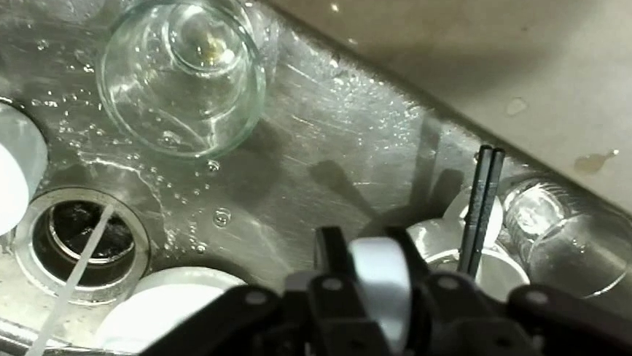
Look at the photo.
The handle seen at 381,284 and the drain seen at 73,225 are 381 millimeters apart.
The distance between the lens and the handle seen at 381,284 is 139 millimeters.
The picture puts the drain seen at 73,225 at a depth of 445 millimeters.
